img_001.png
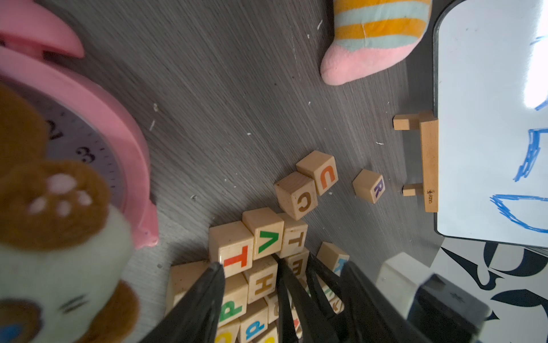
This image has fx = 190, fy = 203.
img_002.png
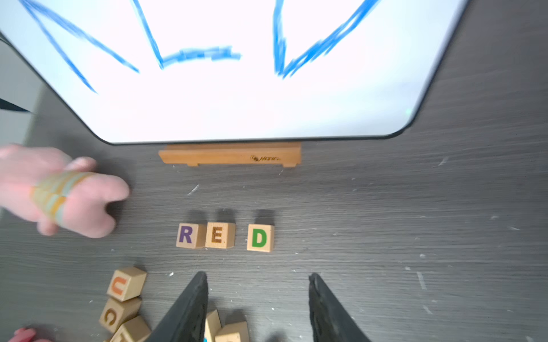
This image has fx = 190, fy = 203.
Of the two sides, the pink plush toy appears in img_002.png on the left.
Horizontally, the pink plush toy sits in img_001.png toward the right.
